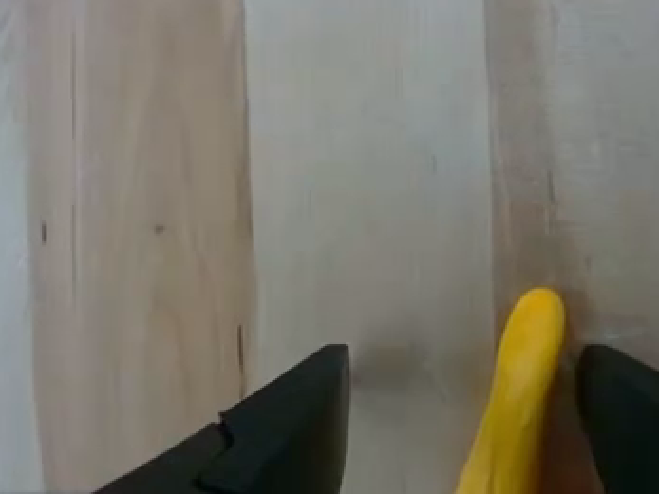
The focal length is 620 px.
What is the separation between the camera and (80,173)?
4.81 inches

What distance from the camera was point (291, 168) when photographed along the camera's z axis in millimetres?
115

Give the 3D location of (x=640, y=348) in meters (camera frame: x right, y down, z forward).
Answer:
(0.055, 0.018, 0.103)

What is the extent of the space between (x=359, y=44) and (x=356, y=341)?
0.176 feet

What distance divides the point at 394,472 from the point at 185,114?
0.250 ft

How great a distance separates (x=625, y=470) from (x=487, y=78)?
0.068 metres

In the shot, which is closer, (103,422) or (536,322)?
(536,322)

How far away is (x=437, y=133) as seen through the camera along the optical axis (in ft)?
0.359

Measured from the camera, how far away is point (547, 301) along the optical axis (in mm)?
99

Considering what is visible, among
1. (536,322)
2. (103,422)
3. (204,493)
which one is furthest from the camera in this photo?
(103,422)

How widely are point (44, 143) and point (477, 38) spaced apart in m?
0.083

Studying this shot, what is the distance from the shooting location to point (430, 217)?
0.110 meters

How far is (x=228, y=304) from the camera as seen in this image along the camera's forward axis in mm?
117

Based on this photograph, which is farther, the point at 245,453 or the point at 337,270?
the point at 337,270

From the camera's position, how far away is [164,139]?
11.9 centimetres

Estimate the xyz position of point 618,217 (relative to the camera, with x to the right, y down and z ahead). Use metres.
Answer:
(0.051, -0.005, 0.103)

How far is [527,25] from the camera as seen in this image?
0.348 ft

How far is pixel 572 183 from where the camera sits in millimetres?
105

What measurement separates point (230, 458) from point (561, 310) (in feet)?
0.197

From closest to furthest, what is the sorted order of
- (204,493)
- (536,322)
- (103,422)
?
(204,493)
(536,322)
(103,422)

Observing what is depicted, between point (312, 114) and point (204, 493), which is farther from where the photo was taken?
point (312, 114)

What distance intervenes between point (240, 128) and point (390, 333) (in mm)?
46

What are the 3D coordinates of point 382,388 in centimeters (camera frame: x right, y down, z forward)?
(1.0, 2.6, 11.2)
